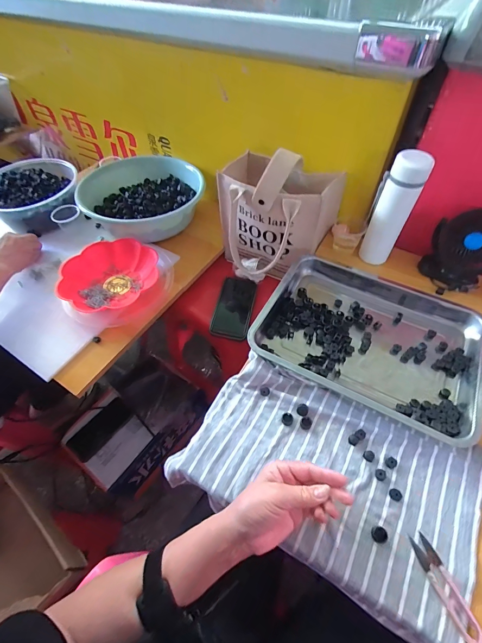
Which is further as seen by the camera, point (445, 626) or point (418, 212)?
point (418, 212)

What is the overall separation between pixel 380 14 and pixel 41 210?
1.789 metres

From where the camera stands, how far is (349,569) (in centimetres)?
35.2

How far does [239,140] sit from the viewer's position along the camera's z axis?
0.774 m

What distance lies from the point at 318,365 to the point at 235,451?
18.7 centimetres

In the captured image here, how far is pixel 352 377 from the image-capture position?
48.8 centimetres

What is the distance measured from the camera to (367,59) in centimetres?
46.4

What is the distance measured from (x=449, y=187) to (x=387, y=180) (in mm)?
136

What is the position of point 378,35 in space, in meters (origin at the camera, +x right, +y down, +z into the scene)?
(0.197, -0.412, 0.438)

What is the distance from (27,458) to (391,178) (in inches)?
37.10

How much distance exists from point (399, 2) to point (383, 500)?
78.03 inches

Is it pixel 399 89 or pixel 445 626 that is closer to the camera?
pixel 445 626

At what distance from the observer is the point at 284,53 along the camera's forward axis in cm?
50.7

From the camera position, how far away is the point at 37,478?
735 millimetres

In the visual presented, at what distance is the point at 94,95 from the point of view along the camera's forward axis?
90.0cm

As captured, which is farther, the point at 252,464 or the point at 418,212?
the point at 418,212

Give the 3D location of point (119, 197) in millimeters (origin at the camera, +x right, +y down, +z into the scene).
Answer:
(-302, -309, 757)

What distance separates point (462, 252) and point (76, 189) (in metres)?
0.836

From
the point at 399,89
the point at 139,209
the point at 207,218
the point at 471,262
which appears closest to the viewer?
the point at 399,89

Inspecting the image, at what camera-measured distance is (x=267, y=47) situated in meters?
0.507

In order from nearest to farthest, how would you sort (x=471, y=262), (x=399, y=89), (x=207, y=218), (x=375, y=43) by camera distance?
(x=375, y=43)
(x=399, y=89)
(x=471, y=262)
(x=207, y=218)

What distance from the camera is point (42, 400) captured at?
889mm

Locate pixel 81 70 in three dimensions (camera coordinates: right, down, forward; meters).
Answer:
(-0.446, -0.701, 0.852)
